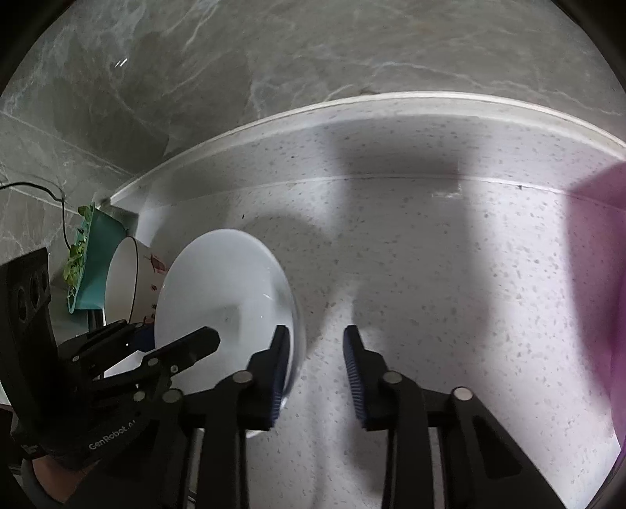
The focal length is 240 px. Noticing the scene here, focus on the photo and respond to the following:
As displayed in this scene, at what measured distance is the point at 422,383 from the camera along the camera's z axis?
0.410 ft

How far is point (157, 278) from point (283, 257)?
124mm

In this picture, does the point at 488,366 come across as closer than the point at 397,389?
No

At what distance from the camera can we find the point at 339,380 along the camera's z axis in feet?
0.485

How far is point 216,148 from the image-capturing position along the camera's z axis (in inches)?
6.66

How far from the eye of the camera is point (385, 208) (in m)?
0.158

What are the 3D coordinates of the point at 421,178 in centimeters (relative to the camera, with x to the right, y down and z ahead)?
(7.8, -6.7, 15.1)

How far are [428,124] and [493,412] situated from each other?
0.584 feet

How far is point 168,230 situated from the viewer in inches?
10.98

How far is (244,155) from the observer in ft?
0.567

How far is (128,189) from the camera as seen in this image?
256 millimetres

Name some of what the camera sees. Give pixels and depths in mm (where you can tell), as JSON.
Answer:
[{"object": "plain white bowl", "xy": [223, 290]}, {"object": "dark-rimmed white bowl", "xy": [121, 282], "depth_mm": 224}]

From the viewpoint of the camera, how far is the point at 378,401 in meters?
0.070

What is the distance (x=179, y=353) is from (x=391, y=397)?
0.108m

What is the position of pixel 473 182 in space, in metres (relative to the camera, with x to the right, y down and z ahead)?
(0.112, -0.063, 0.133)

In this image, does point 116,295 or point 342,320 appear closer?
point 342,320

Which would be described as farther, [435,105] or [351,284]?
[351,284]

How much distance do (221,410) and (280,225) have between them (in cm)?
15.7
